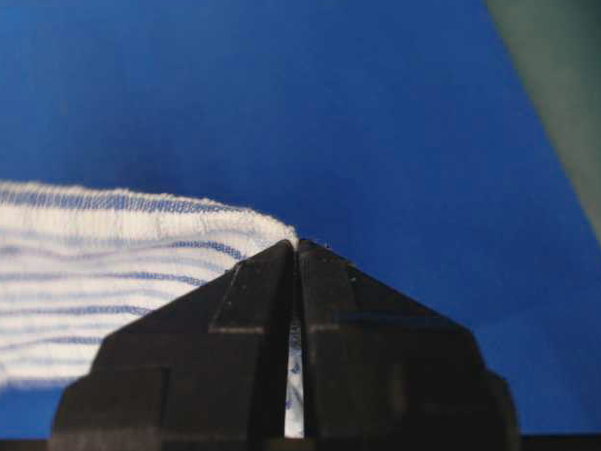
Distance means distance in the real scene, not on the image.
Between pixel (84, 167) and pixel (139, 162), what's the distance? approx. 29 mm
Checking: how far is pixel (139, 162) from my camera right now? approx. 342 mm
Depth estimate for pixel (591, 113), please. approx. 363 mm
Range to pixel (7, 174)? approx. 332 mm
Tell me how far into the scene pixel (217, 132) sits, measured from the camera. approx. 354 mm
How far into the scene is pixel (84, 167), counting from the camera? approx. 338 mm
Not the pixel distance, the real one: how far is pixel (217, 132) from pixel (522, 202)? approx. 174 mm
